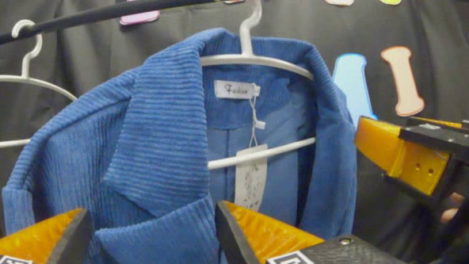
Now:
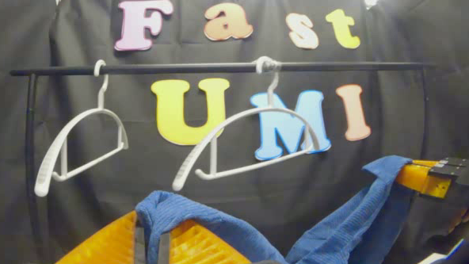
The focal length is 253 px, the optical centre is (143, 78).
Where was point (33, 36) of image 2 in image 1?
[38, 21]
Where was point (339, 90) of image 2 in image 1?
[384, 54]
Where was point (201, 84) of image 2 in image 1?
hidden
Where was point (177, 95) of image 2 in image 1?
hidden
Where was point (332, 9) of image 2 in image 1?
out of view
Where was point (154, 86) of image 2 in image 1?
hidden
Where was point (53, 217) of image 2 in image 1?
hidden
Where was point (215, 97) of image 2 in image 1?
hidden
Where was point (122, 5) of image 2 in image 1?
out of view
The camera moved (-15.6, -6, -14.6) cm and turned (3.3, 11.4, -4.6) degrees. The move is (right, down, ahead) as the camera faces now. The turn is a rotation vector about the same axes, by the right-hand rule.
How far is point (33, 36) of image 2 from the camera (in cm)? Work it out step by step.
In image 1: (38, 21)
Lens distortion: too large to triangulate
Depth by eye ≈ 120.1 cm
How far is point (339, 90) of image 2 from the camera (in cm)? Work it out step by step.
In image 1: (384, 54)
Lens distortion: too large to triangulate
Depth by eye ≈ 89.7 cm
